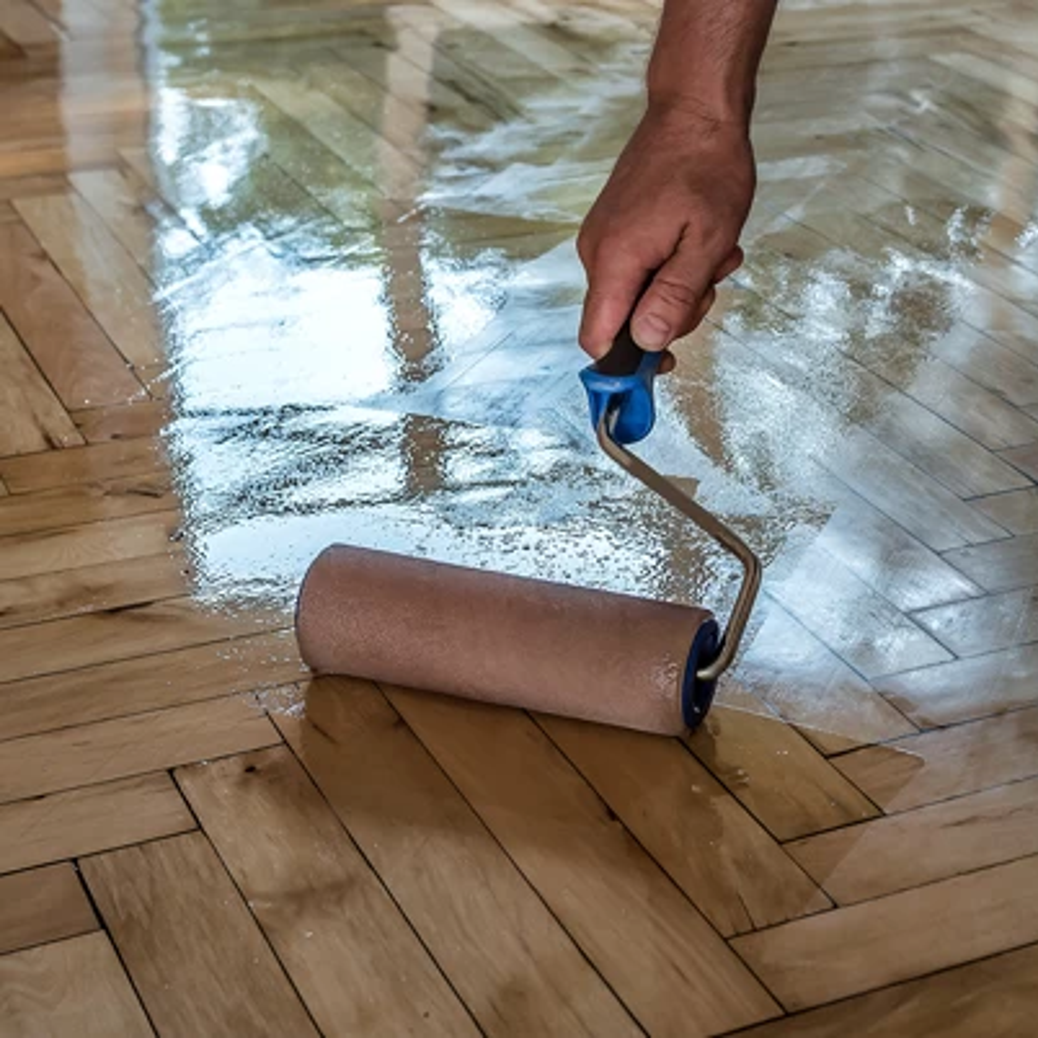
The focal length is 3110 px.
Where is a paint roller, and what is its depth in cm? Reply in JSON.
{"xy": [530, 610], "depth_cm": 175.9}
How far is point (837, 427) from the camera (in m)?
2.178
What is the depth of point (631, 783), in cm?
173.8
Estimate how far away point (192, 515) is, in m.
2.013
